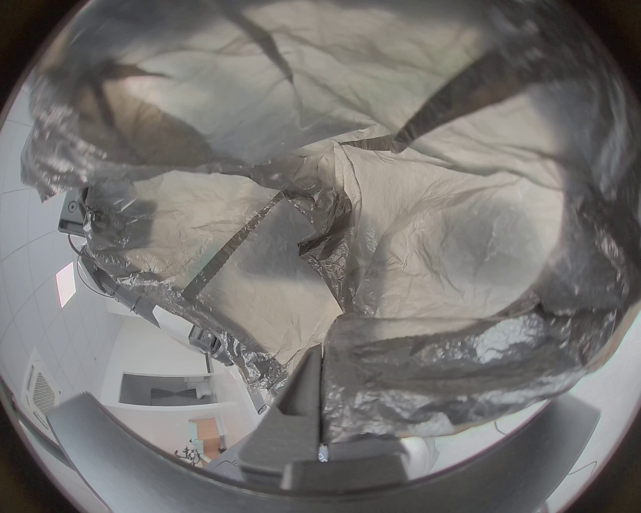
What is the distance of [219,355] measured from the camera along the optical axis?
36.2 centimetres
